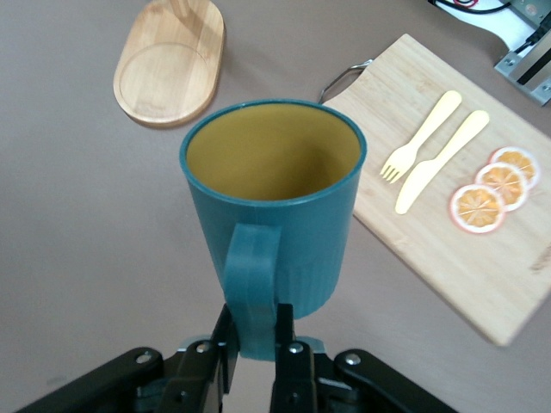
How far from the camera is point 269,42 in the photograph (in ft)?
1.555

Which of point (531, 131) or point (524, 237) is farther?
point (531, 131)

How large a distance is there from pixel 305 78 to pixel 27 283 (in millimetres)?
425

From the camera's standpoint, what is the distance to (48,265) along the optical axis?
38.4 centimetres

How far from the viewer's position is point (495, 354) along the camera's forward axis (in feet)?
1.147

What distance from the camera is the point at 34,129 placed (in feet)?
1.434

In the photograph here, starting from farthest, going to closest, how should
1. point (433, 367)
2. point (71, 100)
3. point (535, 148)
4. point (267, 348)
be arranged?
point (71, 100) > point (535, 148) > point (433, 367) > point (267, 348)

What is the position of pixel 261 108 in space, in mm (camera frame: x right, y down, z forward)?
(-9, -52, 171)

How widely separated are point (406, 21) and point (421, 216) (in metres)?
0.301

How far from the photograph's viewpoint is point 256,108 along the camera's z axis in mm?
171

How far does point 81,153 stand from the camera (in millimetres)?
426

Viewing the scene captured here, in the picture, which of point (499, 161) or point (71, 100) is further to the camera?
point (71, 100)

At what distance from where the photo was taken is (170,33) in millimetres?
467

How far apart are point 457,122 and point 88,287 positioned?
0.482 metres

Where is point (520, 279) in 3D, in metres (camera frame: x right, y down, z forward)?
(0.263, 0.075, 0.359)

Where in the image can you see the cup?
(271,197)

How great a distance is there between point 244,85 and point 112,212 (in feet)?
0.778

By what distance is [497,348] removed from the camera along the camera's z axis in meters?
0.351
